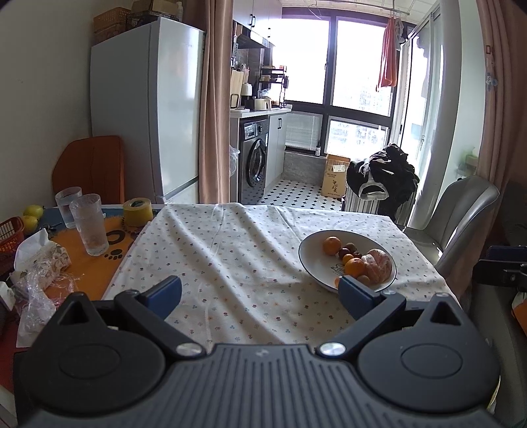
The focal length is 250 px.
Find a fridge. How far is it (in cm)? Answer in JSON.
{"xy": [145, 71], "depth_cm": 84.6}
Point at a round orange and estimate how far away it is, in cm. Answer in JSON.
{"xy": [355, 268], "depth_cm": 44.4}
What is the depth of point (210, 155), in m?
1.371
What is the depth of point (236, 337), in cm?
33.5
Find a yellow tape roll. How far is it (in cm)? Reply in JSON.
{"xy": [138, 208], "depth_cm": 57.7}
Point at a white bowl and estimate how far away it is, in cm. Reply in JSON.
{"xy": [324, 268], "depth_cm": 48.5}
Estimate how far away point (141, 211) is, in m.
0.581
